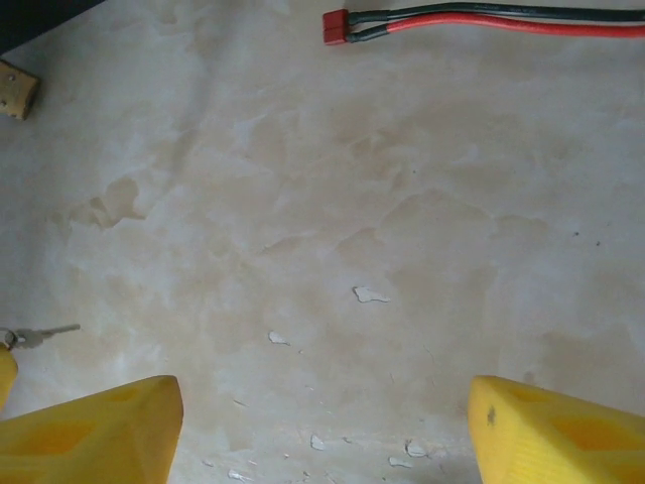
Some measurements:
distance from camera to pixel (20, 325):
11 inches.
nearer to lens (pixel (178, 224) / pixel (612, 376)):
Pixel (612, 376).
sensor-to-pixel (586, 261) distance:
6 inches.
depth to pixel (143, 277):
9 inches.
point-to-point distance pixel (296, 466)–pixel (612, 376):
6 inches.
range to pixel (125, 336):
9 inches.
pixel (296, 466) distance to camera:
8 inches.
